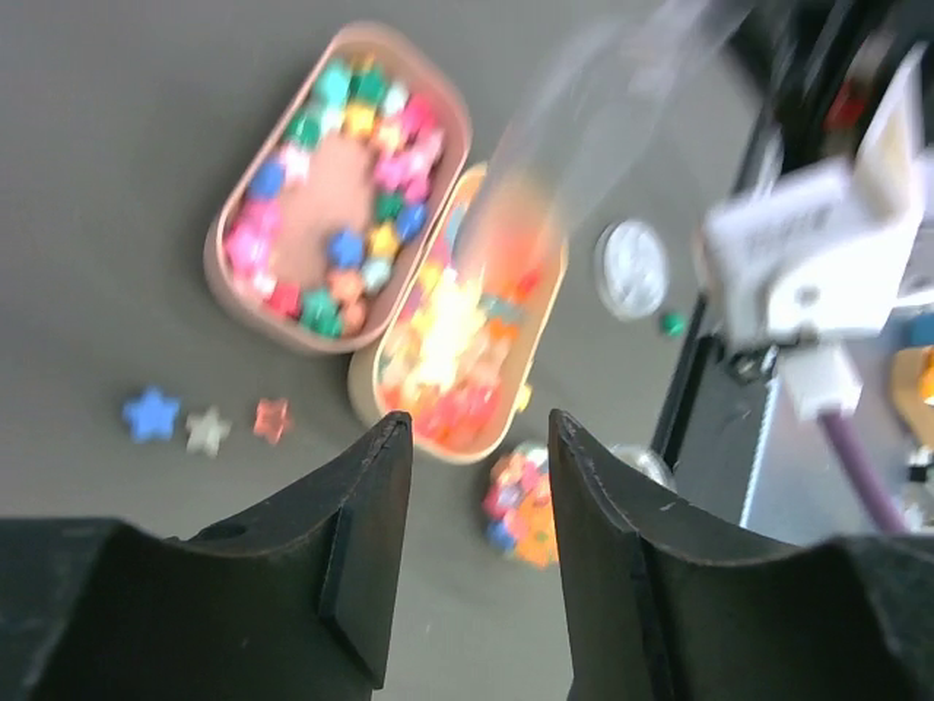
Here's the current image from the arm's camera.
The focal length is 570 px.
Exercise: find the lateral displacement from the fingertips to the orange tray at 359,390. left: 0.067 m
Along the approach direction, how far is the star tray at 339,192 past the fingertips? around 0.217 m
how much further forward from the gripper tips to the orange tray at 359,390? around 0.110 m
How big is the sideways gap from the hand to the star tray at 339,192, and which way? left: 0.086 m
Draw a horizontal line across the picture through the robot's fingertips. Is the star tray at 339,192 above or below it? above
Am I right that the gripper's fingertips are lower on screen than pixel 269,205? yes
